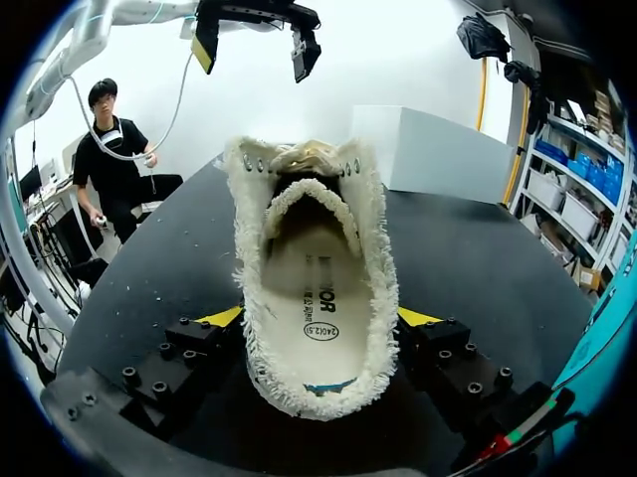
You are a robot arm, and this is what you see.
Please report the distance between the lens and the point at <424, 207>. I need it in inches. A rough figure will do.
11 inches, roughly.
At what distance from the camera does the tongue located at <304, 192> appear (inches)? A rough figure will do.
Looks like 4 inches.
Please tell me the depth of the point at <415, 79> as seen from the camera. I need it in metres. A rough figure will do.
About 1.16 metres from the camera.
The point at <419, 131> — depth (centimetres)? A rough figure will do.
I'd say 27 centimetres.
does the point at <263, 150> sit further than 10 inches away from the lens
no
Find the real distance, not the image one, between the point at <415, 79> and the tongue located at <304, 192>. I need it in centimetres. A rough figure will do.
Around 175 centimetres, point to point.
